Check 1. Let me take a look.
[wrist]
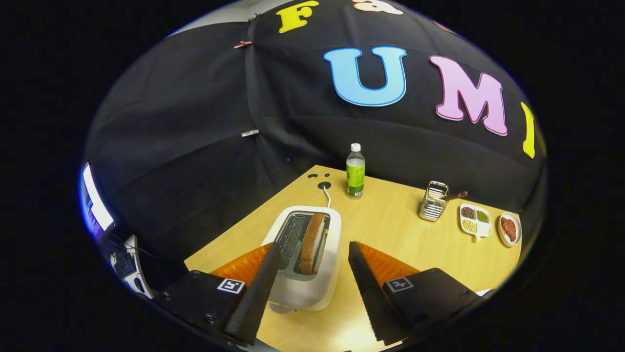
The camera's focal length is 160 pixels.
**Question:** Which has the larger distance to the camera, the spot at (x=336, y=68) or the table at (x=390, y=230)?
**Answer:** Depth comparison of the spot at (x=336, y=68) and the table at (x=390, y=230): the farther is the spot at (x=336, y=68).

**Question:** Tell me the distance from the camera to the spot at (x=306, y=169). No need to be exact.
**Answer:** From the look of it, the spot at (x=306, y=169) is 91 cm from the camera.

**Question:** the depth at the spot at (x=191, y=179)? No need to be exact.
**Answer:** The camera is separated from the spot at (x=191, y=179) by 61 cm.

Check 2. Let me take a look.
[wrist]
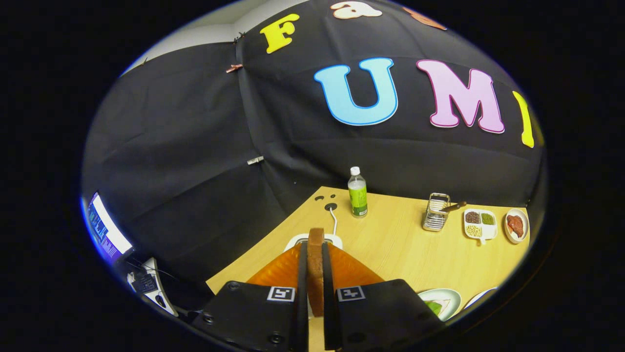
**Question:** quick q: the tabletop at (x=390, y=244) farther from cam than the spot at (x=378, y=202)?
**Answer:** no

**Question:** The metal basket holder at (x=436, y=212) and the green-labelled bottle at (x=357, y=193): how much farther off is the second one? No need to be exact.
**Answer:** From the camera, the green-labelled bottle at (x=357, y=193) is more distant than the metal basket holder at (x=436, y=212) by 15 cm.

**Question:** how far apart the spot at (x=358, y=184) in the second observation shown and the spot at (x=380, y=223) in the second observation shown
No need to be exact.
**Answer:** Measured point to point, the spot at (x=358, y=184) in the second observation shown and the spot at (x=380, y=223) in the second observation shown are 18 cm apart.

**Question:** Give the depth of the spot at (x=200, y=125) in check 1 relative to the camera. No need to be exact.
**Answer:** The camera sees the spot at (x=200, y=125) in check 1 at a depth of 58 cm.

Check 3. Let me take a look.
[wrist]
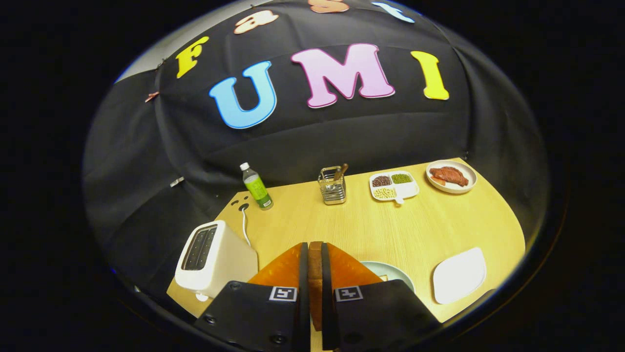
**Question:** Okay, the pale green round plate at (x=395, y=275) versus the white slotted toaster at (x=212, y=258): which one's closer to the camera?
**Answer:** Of the white slotted toaster at (x=212, y=258) and the pale green round plate at (x=395, y=275), the one nearer the lens is the white slotted toaster.

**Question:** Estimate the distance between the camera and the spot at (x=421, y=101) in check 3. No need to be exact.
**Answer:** Measured from the camera, the spot at (x=421, y=101) in check 3 is 48 cm away.

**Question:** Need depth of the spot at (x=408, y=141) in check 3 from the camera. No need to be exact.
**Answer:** Measured from the camera, the spot at (x=408, y=141) in check 3 is 59 cm away.

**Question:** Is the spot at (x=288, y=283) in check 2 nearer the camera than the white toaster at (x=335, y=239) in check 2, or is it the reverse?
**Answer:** For the spot at (x=288, y=283) in check 2 versus the white toaster at (x=335, y=239) in check 2, closer to the camera is the spot at (x=288, y=283) in check 2.

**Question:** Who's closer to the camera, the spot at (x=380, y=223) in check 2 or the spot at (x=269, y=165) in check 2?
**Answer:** Comparing the spot at (x=380, y=223) in check 2 with the spot at (x=269, y=165) in check 2, the nearer to the camera is the spot at (x=380, y=223) in check 2.

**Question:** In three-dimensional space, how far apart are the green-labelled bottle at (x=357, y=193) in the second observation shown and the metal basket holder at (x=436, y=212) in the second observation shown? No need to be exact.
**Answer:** Between the green-labelled bottle at (x=357, y=193) in the second observation shown and the metal basket holder at (x=436, y=212) in the second observation shown, the distance is 27 cm.

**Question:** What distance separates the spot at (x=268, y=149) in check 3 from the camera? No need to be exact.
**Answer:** The spot at (x=268, y=149) in check 3 is at a depth of 68 cm.

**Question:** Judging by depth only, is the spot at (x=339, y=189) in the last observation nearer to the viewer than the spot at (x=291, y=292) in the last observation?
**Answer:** no

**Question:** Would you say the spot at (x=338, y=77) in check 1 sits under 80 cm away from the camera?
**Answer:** yes

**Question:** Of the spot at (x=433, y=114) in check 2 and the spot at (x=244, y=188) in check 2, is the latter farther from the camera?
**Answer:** yes

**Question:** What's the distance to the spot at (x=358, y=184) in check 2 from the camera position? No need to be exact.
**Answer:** The estimated depth of the spot at (x=358, y=184) in check 2 from the camera is 52 cm.

